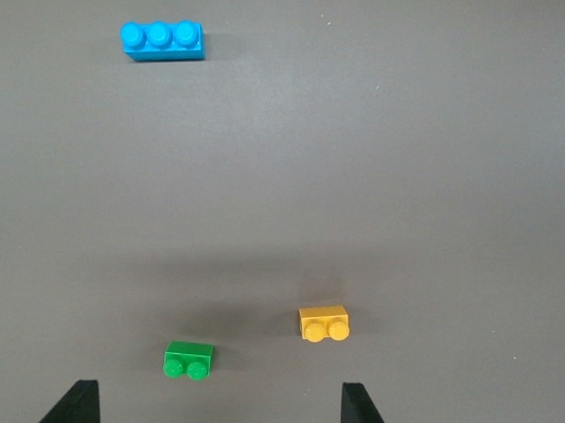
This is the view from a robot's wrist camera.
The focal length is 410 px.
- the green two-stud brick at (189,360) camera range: 55.4 cm
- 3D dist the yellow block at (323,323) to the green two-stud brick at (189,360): 18.8 cm
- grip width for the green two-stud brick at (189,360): 6.5 cm
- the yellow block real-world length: 6.5 cm
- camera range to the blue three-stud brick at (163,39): 47.8 cm
